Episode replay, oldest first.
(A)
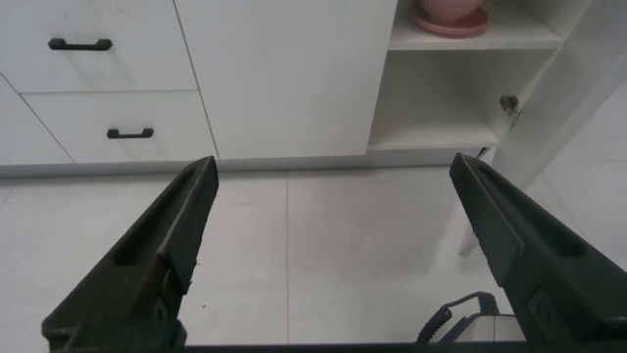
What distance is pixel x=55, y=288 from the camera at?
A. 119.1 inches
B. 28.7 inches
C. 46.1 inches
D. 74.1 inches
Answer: B.
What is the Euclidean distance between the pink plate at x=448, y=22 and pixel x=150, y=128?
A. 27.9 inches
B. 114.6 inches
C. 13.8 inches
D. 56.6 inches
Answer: A.
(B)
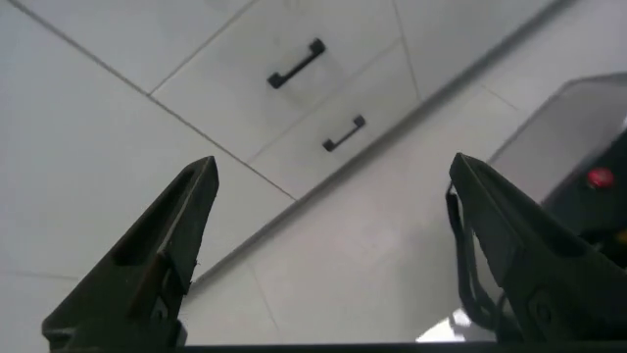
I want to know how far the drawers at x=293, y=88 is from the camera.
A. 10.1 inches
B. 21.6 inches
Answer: B.
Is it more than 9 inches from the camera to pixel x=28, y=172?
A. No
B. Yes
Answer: B.
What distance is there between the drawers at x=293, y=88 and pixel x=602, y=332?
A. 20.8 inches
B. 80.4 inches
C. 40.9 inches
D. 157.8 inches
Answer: A.
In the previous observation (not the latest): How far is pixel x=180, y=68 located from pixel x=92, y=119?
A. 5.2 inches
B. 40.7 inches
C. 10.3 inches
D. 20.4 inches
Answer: C.
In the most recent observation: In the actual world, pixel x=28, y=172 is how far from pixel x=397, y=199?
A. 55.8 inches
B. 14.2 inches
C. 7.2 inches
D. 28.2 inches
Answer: D.
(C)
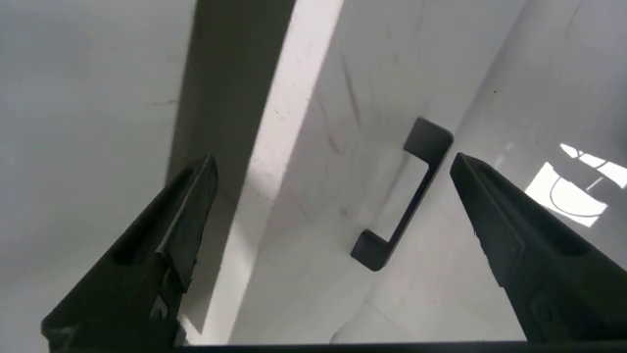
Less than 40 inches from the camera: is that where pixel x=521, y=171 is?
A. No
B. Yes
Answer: B.
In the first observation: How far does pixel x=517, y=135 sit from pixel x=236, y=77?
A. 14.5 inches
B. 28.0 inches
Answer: B.
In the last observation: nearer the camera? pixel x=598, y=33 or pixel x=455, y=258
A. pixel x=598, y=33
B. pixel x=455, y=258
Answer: A.
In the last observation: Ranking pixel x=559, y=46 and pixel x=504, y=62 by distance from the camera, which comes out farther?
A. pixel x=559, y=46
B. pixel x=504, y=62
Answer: B.
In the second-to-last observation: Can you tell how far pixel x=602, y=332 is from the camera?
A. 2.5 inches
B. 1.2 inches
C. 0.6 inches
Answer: A.
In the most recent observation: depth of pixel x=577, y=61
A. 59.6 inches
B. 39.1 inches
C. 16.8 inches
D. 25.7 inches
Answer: C.
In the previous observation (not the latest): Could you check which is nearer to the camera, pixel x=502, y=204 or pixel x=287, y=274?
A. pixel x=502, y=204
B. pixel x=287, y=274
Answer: A.
